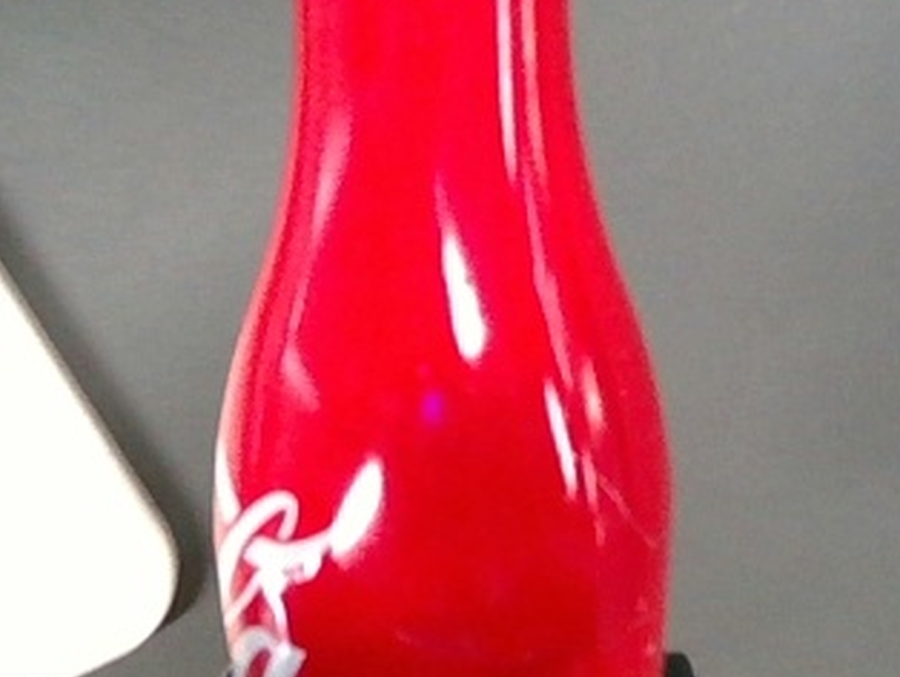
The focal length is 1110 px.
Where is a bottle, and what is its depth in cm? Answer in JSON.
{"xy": [442, 491], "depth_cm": 10.3}
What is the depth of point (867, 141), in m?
0.35
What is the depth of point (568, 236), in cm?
10.7
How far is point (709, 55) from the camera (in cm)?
34.6
